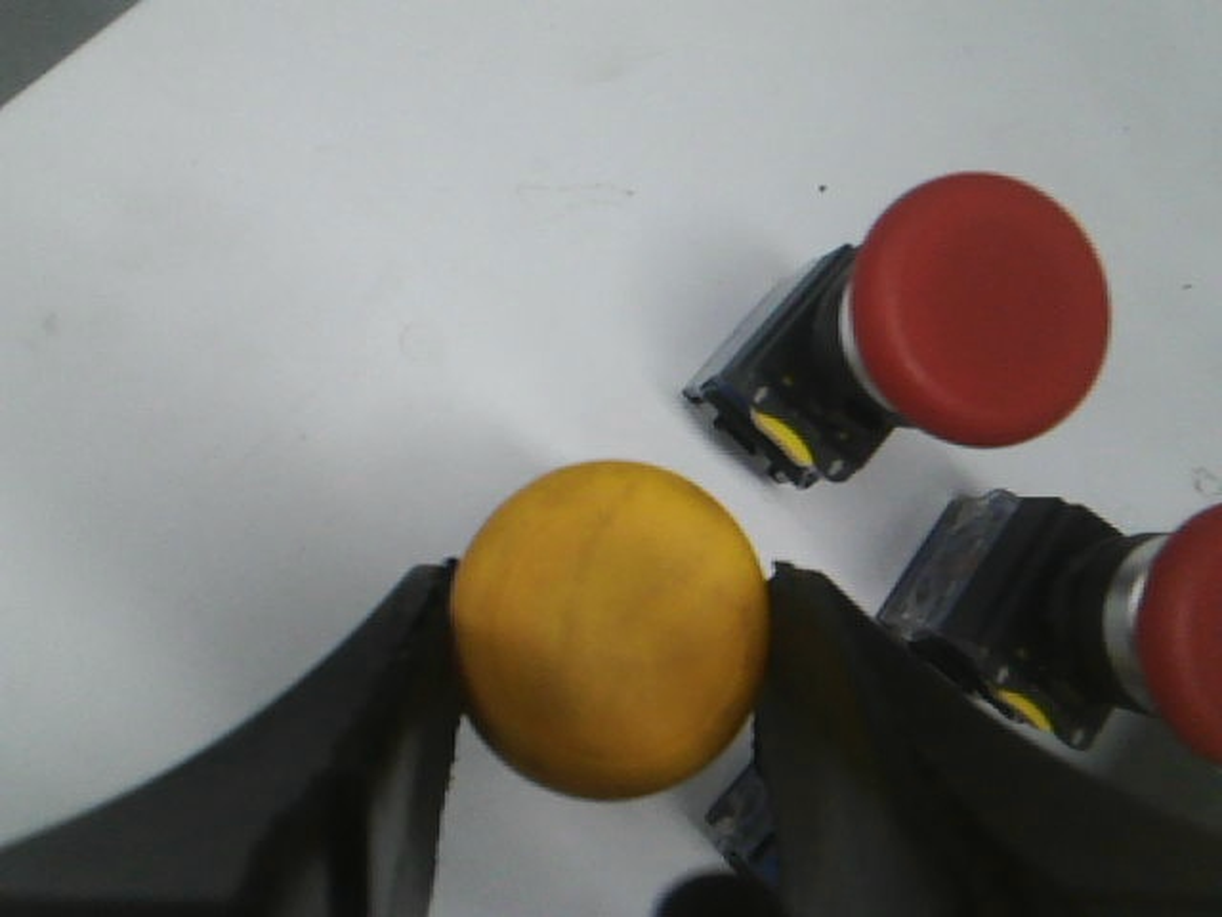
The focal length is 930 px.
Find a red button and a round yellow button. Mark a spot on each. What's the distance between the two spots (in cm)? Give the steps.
Red button: at (978, 277), depth ≈ 12.9 cm
Round yellow button: at (608, 600), depth ≈ 11.3 cm
Gap across the image ≈ 6.5 cm
Depth gap = 12.9 - 11.3 = 1.6 cm
Distance = sqrt(gap across the image^2 + depth gap^2) = sqrt(6.5^2 + 1.6^2) = 6.7 cm
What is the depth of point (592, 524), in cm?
11.7
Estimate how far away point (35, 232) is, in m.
0.17
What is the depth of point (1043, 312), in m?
0.13
